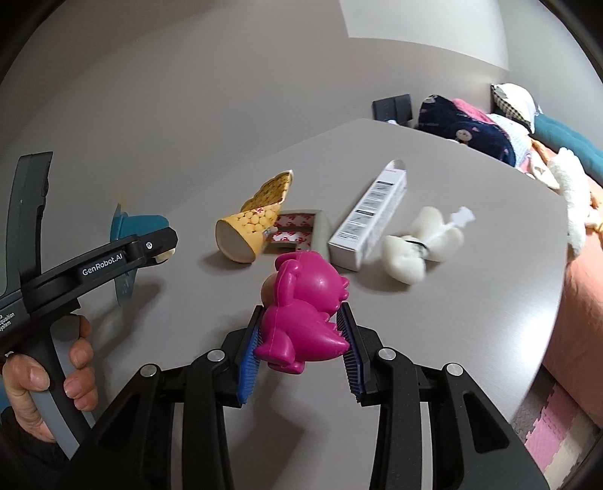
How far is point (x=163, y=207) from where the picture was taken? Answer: approx. 35.2 cm
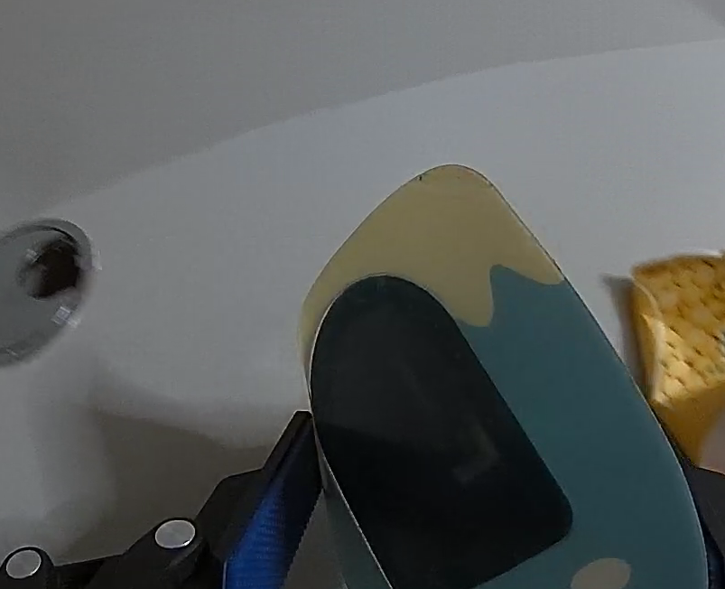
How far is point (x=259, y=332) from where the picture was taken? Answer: approx. 17.3 cm
